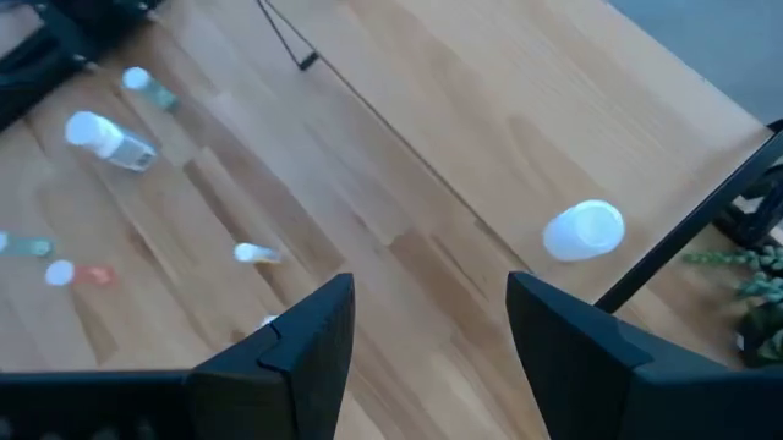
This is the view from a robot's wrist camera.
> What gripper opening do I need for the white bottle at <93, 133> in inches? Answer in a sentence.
It measures about 1.6 in.
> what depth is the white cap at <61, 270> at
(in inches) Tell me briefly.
16.6 in.
